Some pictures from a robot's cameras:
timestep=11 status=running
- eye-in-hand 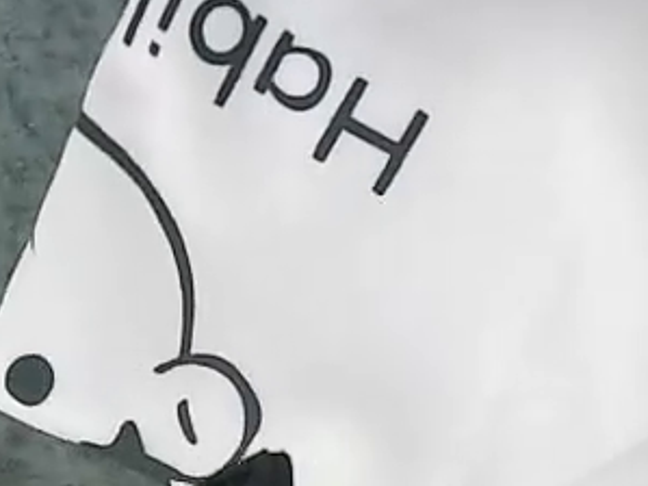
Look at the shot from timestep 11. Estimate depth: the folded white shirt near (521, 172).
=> It's about 21.3 centimeters away.
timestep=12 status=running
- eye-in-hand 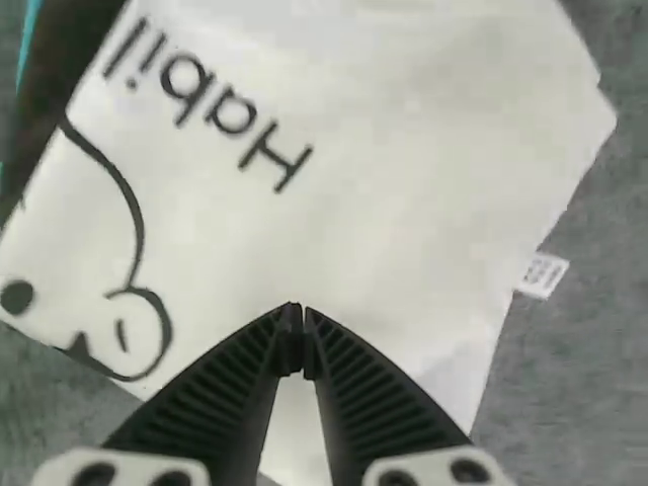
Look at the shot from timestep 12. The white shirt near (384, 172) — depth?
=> It's 19.4 centimeters away.
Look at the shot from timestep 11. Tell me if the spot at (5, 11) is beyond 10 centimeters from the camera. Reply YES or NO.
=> YES.
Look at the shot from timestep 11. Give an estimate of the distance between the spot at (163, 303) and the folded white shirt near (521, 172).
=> Around 9.0 centimeters, point to point.
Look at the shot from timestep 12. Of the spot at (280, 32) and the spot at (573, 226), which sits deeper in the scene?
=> It would be the spot at (573, 226).
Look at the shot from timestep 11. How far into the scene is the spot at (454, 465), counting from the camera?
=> It's about 23.0 centimeters away.
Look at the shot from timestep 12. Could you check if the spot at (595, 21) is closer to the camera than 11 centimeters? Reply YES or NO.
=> NO.
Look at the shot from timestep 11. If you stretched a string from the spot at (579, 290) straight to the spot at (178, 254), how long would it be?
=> That's roughly 9.3 centimeters.
